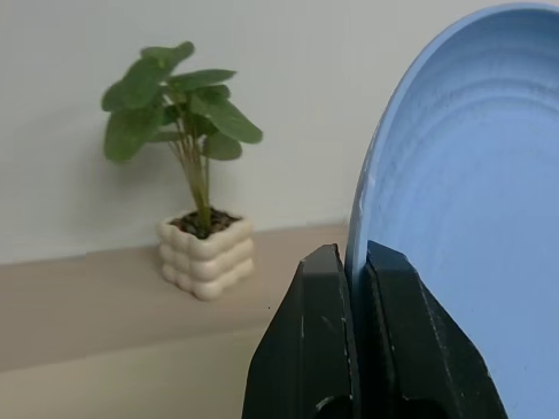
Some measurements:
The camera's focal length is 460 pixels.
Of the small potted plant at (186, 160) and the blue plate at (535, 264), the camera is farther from the small potted plant.
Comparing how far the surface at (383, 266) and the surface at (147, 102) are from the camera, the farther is the surface at (147, 102).
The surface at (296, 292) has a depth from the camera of 3.0 in.
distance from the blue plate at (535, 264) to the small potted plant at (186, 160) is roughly 16.4 in
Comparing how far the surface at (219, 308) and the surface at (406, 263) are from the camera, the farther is the surface at (219, 308).
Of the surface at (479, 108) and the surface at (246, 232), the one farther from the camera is the surface at (246, 232).
